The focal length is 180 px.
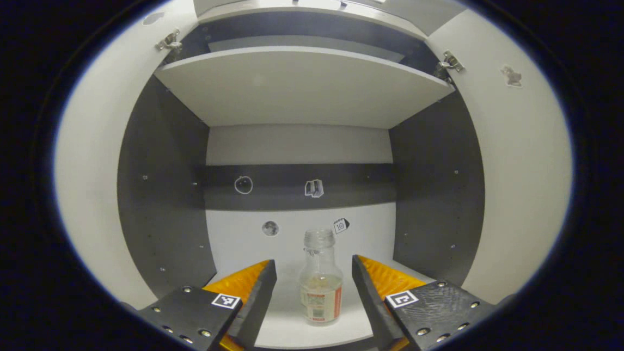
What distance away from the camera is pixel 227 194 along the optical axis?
37.6 centimetres

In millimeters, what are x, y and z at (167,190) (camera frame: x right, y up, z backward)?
(-242, -30, -218)

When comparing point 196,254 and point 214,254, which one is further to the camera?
point 214,254

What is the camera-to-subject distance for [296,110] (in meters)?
0.348

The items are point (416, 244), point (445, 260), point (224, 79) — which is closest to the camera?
point (224, 79)

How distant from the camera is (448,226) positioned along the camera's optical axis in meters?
0.252

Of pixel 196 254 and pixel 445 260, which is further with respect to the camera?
pixel 196 254

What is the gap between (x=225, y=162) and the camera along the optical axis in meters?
0.383

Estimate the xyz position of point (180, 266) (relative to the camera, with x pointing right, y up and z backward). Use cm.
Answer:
(-23.9, -19.1, -20.6)

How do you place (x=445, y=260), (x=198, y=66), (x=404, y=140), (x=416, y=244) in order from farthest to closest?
(x=404, y=140)
(x=416, y=244)
(x=445, y=260)
(x=198, y=66)

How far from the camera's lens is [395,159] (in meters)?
0.448

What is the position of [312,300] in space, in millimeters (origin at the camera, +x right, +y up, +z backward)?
(0, -196, -181)

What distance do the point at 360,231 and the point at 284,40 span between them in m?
0.558

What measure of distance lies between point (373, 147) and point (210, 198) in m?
0.449

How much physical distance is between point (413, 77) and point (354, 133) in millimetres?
251

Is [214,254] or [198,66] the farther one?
[214,254]

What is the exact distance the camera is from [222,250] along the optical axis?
36.4 cm

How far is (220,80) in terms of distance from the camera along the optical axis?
0.678 ft

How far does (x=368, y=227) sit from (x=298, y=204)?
202 mm

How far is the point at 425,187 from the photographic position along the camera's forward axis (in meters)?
0.333

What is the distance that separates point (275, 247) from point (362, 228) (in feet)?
0.753

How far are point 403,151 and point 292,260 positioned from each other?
1.414 ft

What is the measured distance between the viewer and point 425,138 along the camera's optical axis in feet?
1.057
